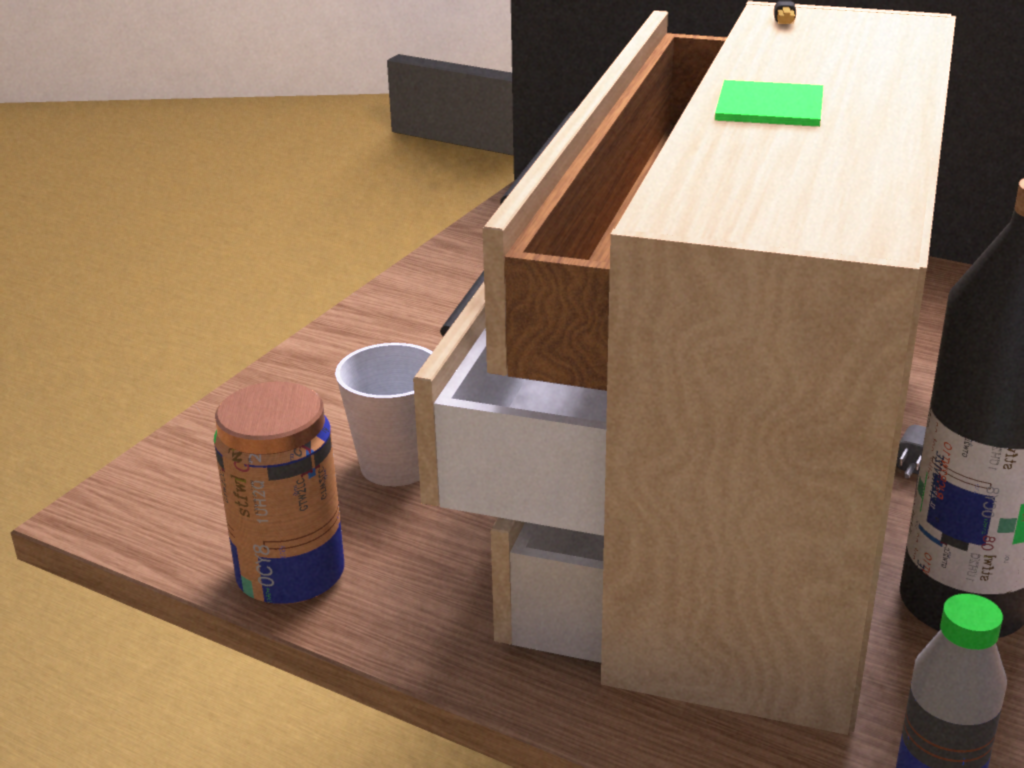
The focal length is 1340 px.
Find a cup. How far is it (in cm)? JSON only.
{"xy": [380, 415], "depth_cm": 103.0}
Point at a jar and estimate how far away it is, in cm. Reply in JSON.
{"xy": [279, 492], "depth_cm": 89.7}
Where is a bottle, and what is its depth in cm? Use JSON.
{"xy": [956, 690], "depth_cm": 72.0}
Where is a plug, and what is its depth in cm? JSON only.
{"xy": [785, 12], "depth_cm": 102.1}
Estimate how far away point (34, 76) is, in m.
3.840
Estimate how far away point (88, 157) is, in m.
3.497
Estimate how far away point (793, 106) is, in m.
0.864
